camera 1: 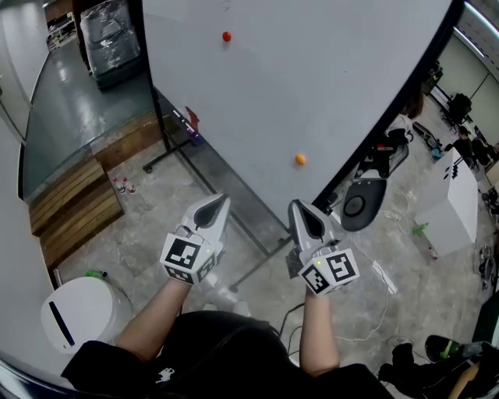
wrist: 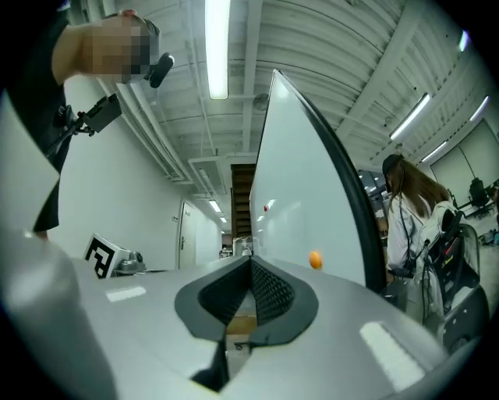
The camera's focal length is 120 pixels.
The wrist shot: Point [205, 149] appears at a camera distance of 6.5 feet.
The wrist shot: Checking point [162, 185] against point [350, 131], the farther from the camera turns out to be point [162, 185].
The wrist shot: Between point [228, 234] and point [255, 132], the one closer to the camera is point [255, 132].
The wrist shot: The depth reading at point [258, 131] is 5.7 feet.
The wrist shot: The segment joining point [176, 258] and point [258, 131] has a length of 10.1 feet.
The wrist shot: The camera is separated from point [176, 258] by 7.4 feet.
